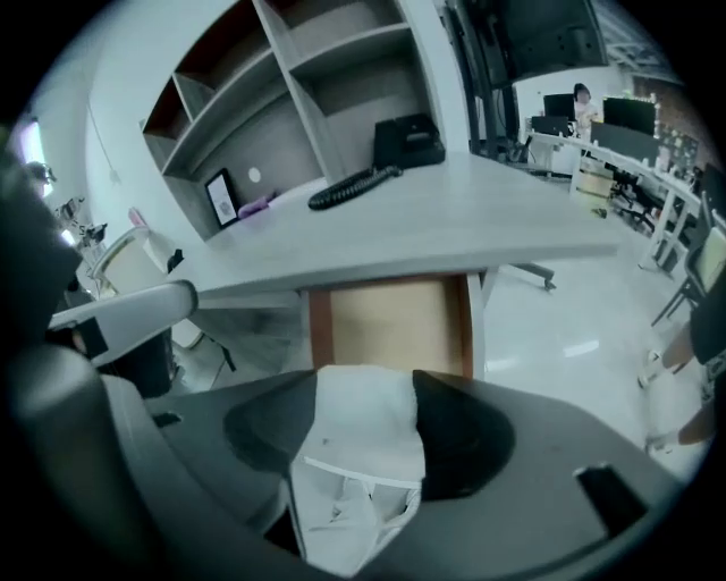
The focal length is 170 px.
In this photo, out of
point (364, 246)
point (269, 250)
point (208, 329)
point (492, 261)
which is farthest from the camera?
point (208, 329)

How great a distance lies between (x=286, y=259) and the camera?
0.133 m

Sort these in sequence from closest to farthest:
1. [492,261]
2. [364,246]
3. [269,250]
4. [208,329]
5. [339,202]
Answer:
1. [492,261]
2. [364,246]
3. [269,250]
4. [339,202]
5. [208,329]

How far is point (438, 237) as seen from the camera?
93mm

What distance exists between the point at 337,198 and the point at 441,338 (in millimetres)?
220

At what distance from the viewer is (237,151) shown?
41.1cm

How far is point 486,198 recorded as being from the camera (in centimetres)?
11.2

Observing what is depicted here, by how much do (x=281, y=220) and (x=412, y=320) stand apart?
243 mm

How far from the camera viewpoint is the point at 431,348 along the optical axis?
0.206 m

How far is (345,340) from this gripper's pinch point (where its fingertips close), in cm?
14.5

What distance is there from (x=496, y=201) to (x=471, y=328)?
115mm

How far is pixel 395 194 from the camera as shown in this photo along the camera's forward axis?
0.167 m

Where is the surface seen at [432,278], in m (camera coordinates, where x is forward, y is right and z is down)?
(0.214, 0.092, -0.007)

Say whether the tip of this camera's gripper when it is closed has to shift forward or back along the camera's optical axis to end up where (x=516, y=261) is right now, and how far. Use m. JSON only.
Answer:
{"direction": "back", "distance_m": 0.033}

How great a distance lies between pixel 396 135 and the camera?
269mm

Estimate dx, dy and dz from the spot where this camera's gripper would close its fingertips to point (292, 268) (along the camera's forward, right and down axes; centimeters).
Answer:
(1.2, -4.4, -6.4)

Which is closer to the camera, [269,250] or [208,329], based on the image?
[269,250]

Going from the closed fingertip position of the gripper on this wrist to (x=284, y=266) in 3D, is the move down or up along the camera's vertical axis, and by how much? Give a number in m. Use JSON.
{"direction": "up", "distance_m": 0.067}

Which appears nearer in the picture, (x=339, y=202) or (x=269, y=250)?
(x=269, y=250)

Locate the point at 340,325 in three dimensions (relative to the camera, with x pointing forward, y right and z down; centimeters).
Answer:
(25.1, -3.2, 6.2)

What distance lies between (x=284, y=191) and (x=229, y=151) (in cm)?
25.9

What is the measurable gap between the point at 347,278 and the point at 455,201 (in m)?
0.106

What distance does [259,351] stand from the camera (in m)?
0.736

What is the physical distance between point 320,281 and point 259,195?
0.632 m

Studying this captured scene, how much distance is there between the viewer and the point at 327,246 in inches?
4.91

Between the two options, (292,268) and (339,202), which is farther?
(339,202)

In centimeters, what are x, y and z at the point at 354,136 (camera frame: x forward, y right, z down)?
(36.9, -2.1, -39.0)
